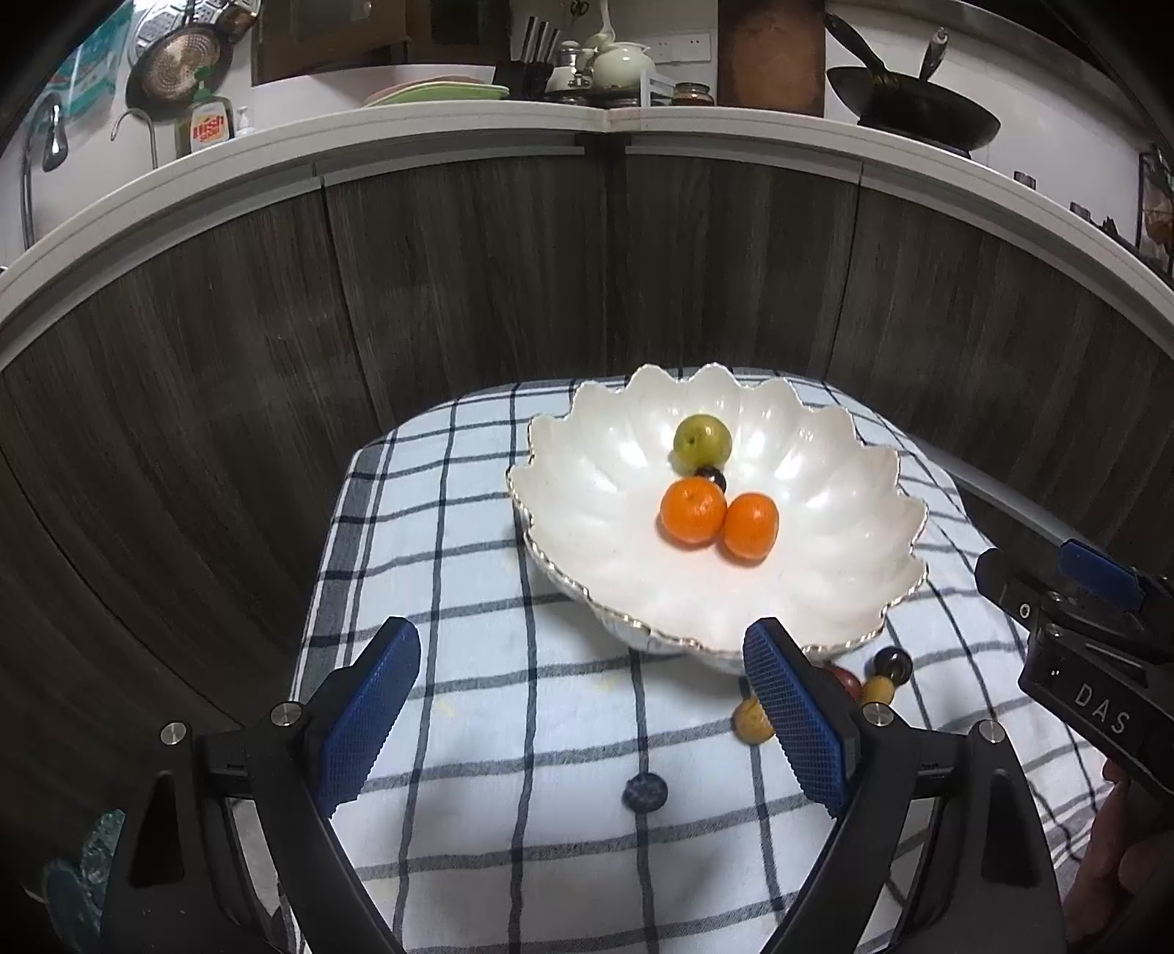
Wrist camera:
1. Of the orange @ (690, 505) and the checked cloth @ (486, 833), which sits deeper in the scene?
The orange.
2. Does the orange @ (690, 505) measure wider than 2 centimetres across?
Yes.
3. Quick check: width of the green fruit @ (703, 442), in centimeters? Round it.
Around 5 centimetres.
4. How far away from the viewer does the white scalloped bowl @ (588, 488) sit, in centimeters? Round it.
Around 34 centimetres.
